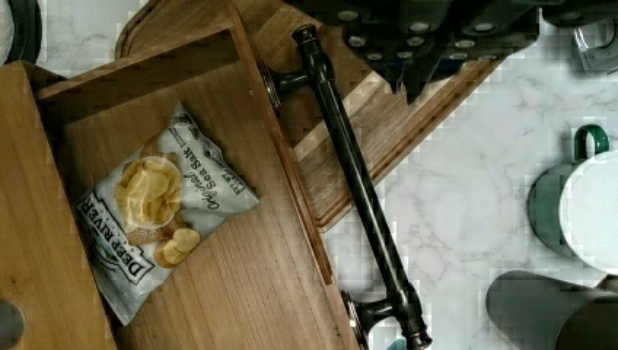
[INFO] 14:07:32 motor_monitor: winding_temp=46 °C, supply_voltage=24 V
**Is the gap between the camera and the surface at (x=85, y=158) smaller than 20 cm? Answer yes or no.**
no

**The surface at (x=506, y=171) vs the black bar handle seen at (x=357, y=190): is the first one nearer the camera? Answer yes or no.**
no

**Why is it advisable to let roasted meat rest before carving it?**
Resting allows the meat to retain more of its juices when it is cut.

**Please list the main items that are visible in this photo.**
Wooden drawer, chip bag, bar handle, wooden board, green and white mug, dark grey object, gripper

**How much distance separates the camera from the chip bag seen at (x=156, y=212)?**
42.3 cm

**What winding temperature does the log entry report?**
46 °C

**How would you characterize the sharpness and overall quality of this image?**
The image is somewhat soft, with visible blocky compression artifacts.

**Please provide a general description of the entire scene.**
The view shows an open wooden drawer holding a bag of chips, with a dark, glossy bar handle on its front. Beyond the drawer are a wooden board and a pale marbled surface bearing a green and white mug and a dark grey object. Dark gripper parts extend into the frame from the top.

